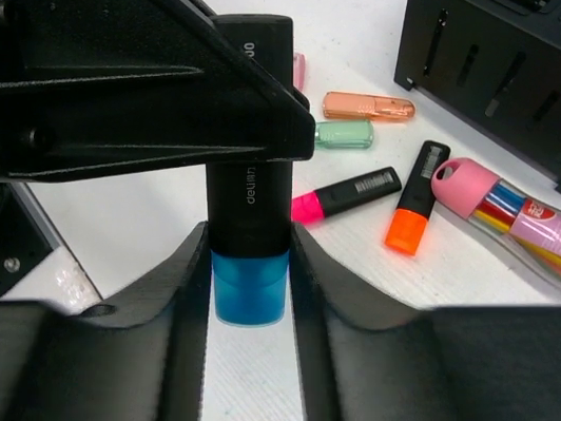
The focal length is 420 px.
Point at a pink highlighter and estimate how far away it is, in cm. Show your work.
Pixel: (347, 195)
Edge pixels: (339, 182), (349, 209)
Apparent size = √((349 − 339)² + (209 − 182)²) = 29 px
Real size ≈ 2.5 cm
Distance from the camera = focal length × real size ÷ apparent size = 420 × 2.5 ÷ 29 = 36.2 cm
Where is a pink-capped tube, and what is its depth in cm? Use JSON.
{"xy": [521, 221], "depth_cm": 29.8}
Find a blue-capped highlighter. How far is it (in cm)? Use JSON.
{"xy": [249, 201], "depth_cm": 12.2}
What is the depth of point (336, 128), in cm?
38.8
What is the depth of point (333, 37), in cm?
44.9
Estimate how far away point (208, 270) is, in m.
0.106
